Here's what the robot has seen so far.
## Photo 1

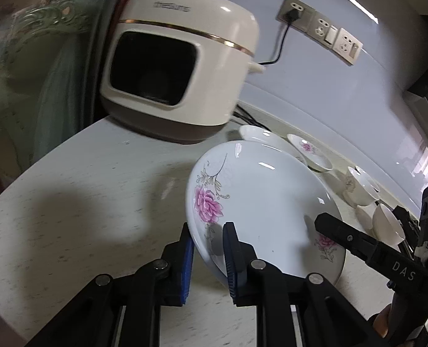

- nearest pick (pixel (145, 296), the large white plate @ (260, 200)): Pixel (145, 296)
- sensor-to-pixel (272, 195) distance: 17.2 cm
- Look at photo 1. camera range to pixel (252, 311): 12.0 cm
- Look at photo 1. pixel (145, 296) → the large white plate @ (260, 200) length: 13.0 cm
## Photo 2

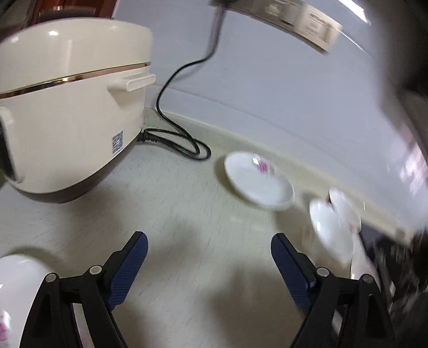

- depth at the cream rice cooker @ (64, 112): 10.6 cm
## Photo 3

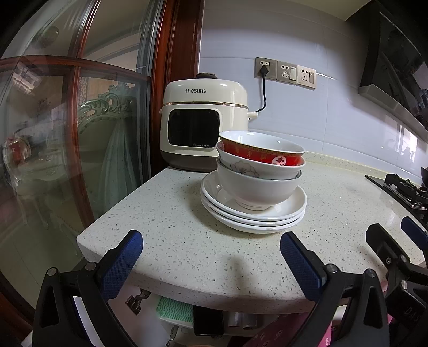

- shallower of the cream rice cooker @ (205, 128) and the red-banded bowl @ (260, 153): The red-banded bowl
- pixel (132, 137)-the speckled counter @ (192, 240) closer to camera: The speckled counter @ (192, 240)
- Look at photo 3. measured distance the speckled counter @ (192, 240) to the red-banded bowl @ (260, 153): 10.8 cm
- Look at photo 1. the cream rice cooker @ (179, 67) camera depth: 18.0 cm
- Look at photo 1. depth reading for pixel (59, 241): 10.3 cm
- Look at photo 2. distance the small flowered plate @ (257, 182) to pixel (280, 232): 11.3 cm
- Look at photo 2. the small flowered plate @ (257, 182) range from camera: 34.3 cm
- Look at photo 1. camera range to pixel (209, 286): 12.8 cm
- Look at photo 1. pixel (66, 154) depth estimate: 17.1 cm
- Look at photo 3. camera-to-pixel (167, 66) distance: 45.9 cm
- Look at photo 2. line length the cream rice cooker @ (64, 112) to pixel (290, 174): 44.2 cm
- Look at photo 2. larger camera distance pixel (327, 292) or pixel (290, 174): Pixel (290, 174)
